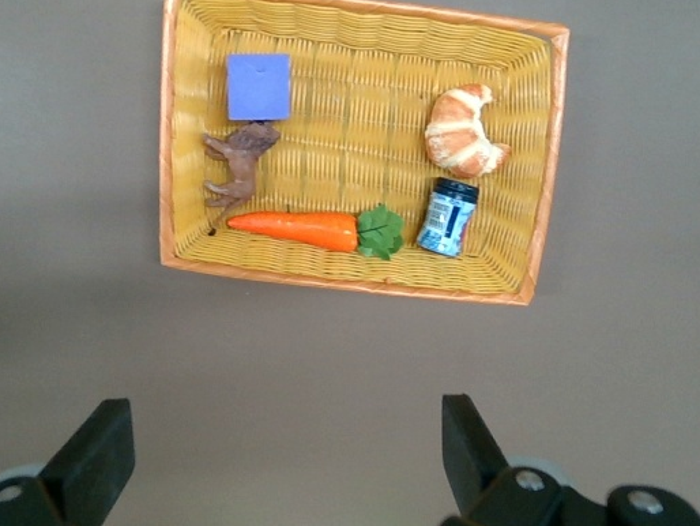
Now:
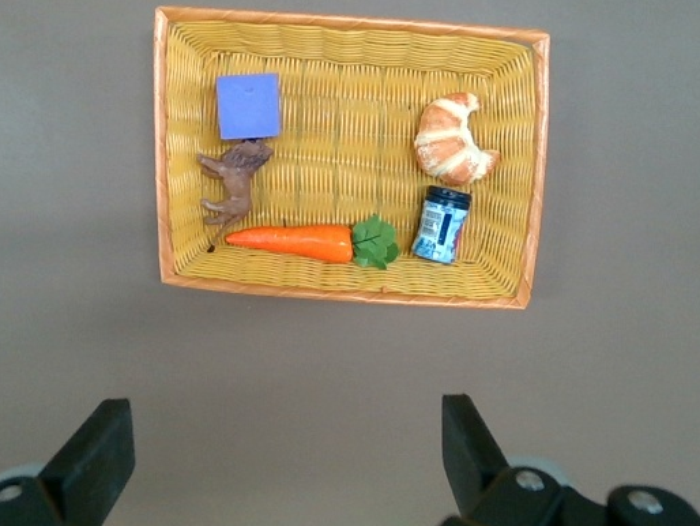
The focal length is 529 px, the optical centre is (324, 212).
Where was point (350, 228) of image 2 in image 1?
[356, 216]
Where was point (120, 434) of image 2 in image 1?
on the gripper
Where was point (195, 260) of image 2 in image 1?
[196, 243]
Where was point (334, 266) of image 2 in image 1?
[337, 254]
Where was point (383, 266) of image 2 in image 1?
[387, 256]
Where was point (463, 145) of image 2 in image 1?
[475, 137]
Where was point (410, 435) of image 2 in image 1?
[405, 427]
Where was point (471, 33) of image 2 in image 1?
[491, 23]
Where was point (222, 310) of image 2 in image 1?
[221, 294]
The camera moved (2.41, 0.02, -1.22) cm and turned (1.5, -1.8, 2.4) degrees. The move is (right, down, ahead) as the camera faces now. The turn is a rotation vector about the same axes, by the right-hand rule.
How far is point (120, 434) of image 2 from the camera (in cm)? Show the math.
Match in image 1: it moves with the camera, so can't triangulate
Depth by eye ≈ 14.0 cm
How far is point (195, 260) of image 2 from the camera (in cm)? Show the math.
Match in image 1: (196, 243)
Lens distortion: small
Without the rotation = (196, 243) rotated by (-1.5, 1.8, -2.4) degrees = (215, 262)
Disparity in x = 215 − 195 = 20 px
Pixels from centre = 215 − 324 = -109 px
Depth = (focal length × move right − pixels from centre × move ahead) / disparity = (529 × 2.41 − (-109) × (-1.22)) / 20 = (1274.89 − 132.98) / 20 = 1141.91 / 20 = 57.1 cm
